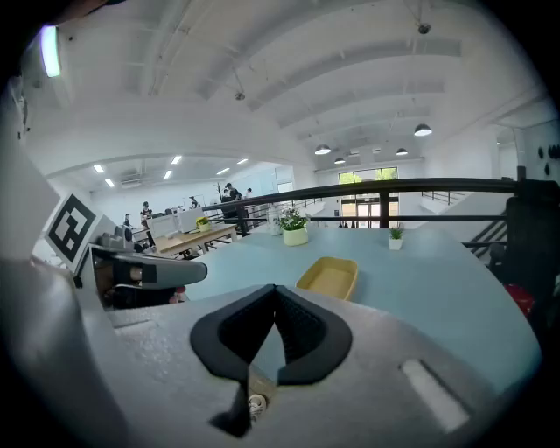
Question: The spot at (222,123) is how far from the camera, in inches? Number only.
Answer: 108.4

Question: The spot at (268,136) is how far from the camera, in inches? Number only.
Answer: 159.2

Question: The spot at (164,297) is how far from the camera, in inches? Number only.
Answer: 4.6

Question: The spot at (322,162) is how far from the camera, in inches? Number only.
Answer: 249.3

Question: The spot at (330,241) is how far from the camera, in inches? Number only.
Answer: 24.7

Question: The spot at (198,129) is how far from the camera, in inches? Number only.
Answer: 90.6

